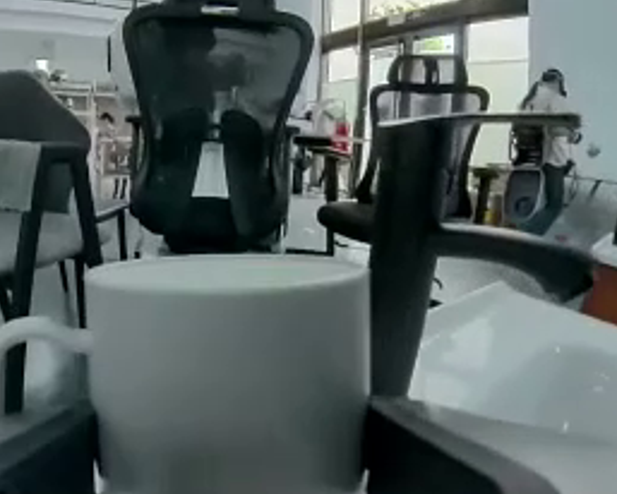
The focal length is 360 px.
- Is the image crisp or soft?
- Soft and slightly blurry
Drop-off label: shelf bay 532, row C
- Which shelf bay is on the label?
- Bay 532
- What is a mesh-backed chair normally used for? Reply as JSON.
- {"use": "sitting"}
- Order the point at x=30, y=372 and the mug located at x=229, y=413 by distance to the camera: which is closest?
- The mug located at x=229, y=413.
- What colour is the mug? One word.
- White
- From where this photo was taken, how far away is the spot located at x=411, y=241?
- Approx. 20.4 cm.
- What's the camera's distance to the point at x=265, y=197?
- Approx. 107.0 cm.
